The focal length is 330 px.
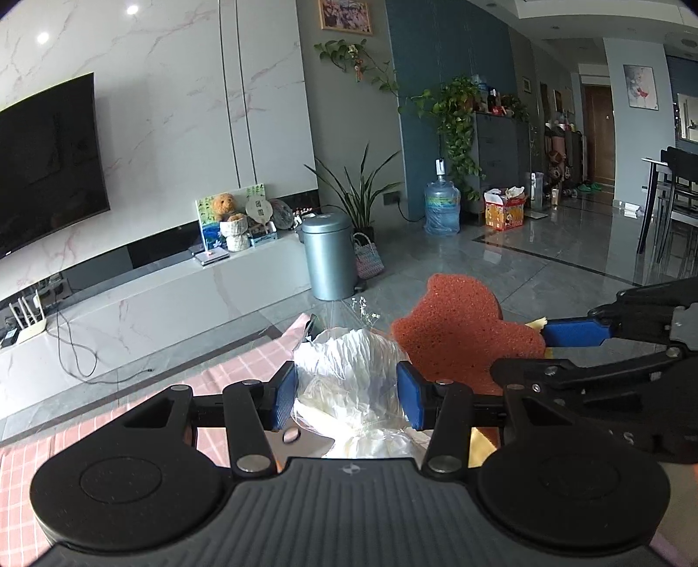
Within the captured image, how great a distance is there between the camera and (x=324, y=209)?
1.94 metres

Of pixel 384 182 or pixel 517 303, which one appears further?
pixel 384 182

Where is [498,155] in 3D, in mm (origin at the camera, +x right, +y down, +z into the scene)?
(1268, -1174, 2415)

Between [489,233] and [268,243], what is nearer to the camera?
[268,243]

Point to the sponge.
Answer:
(462,332)

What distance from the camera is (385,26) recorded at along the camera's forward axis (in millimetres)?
1780

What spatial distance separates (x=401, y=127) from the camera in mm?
2123

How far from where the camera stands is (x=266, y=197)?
5.599 feet

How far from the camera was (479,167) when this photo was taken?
2.29 metres

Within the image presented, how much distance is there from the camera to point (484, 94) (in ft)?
7.83

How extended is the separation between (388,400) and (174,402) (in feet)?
0.26

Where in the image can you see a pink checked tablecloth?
(109, 419)

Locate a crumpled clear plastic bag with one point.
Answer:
(349, 370)

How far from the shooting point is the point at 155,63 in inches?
43.39

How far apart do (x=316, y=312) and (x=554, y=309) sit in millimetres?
1117

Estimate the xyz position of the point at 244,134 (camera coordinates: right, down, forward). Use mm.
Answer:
(-570, -835, 1526)

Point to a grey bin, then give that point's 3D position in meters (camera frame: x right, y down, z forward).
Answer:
[332, 257], at (-0.090, -0.157, 1.521)

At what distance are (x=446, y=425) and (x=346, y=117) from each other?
2120 mm

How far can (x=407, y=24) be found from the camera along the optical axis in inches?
73.42

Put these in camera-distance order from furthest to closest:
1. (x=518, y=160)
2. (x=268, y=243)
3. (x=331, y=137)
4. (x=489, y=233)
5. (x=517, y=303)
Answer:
(x=518, y=160)
(x=489, y=233)
(x=331, y=137)
(x=268, y=243)
(x=517, y=303)

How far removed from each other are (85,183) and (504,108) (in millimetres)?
3259
